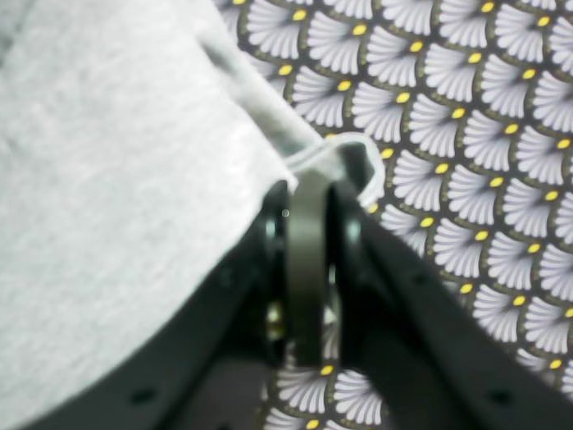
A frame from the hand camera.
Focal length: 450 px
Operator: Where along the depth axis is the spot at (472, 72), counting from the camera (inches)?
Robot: 8.5 inches
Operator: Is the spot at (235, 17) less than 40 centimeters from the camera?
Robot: yes
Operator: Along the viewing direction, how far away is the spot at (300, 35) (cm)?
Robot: 21.7 centimeters
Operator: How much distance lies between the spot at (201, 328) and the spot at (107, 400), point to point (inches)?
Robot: 0.7 inches
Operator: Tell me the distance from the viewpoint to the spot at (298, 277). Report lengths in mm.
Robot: 94 millimeters
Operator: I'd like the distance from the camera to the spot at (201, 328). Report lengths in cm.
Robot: 7.3 centimeters
